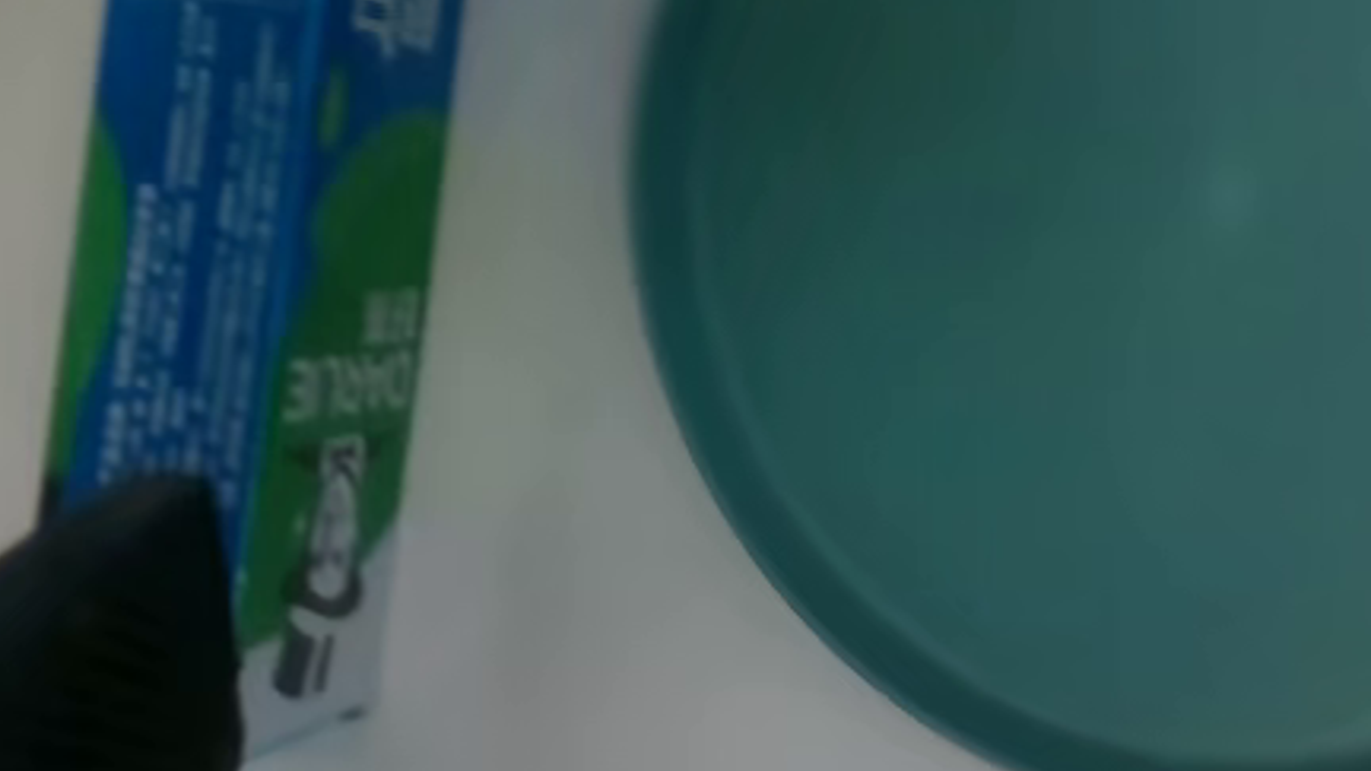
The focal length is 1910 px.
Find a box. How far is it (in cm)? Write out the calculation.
Pixel: (268, 58)
Endpoints: (100, 71), (449, 117)
Apparent size = √((449 - 100)² + (117 - 71)²) = 352 px
True size ≈ 6.7 cm
Distance = focal length × true size / apparent size = 1910 × 6.7 / 352 = 36.4 cm
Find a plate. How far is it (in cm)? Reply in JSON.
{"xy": [1236, 201], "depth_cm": 35.6}
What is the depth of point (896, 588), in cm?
36.5
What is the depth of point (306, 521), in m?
0.357
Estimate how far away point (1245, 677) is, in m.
0.350
